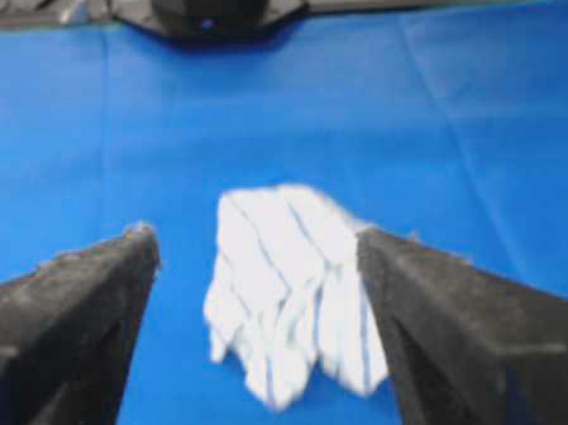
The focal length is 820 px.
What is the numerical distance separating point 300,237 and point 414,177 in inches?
6.81

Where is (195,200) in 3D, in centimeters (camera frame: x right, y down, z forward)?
(-6.5, -0.9, 60.3)

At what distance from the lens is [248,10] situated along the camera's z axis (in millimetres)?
792

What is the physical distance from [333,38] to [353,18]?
0.047 metres

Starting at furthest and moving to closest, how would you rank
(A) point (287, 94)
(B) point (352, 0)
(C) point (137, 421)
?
1. (B) point (352, 0)
2. (A) point (287, 94)
3. (C) point (137, 421)

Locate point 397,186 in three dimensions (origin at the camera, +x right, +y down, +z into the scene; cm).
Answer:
(8.4, -1.9, 61.2)

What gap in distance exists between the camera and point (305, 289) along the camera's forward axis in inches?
18.02

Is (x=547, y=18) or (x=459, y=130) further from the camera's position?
(x=547, y=18)

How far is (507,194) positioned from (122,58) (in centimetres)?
38.1

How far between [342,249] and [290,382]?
79 millimetres

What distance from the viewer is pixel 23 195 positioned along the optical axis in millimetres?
615

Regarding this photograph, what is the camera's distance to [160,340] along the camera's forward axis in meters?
0.498

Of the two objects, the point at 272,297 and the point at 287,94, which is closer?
the point at 272,297

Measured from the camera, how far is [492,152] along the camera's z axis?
0.642 m

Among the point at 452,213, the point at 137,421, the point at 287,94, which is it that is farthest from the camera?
the point at 287,94

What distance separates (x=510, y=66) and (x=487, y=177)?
0.559 feet

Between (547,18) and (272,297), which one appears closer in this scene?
(272,297)

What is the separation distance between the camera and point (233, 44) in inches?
30.86

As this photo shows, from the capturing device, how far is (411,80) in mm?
727

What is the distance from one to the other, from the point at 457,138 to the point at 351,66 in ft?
0.464

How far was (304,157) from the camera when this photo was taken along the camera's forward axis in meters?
0.642

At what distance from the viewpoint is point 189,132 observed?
0.674 m

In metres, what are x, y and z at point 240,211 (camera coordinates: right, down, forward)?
(-0.026, 0.000, 0.498)
